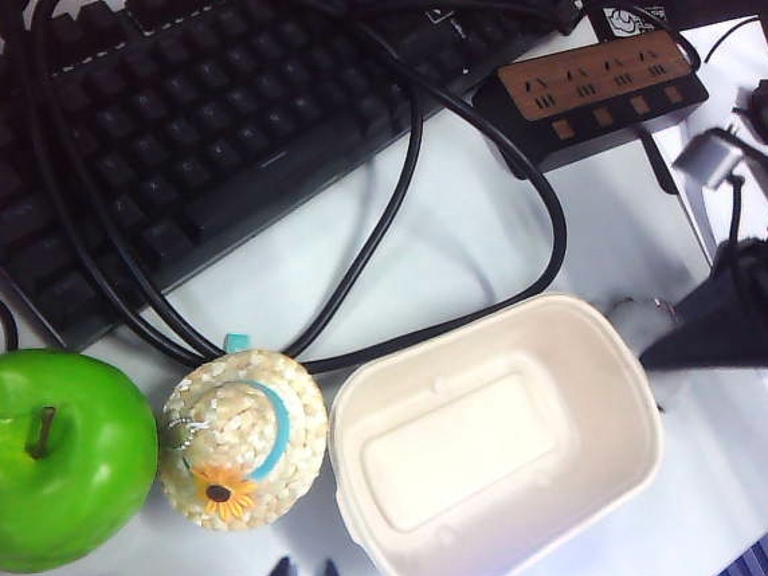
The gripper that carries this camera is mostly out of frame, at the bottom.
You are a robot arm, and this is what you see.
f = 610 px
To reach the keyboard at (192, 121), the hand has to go left.
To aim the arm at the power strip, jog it 17.3 centimetres to the right and 1.9 centimetres up.
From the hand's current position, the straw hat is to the left.
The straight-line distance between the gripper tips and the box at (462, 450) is 25.1 centimetres.
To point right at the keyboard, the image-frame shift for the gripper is up.
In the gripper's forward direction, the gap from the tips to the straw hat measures 11.7 centimetres.
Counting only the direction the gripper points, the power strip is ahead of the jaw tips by 41.0 centimetres.
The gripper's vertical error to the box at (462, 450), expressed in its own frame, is 14.5 centimetres down.
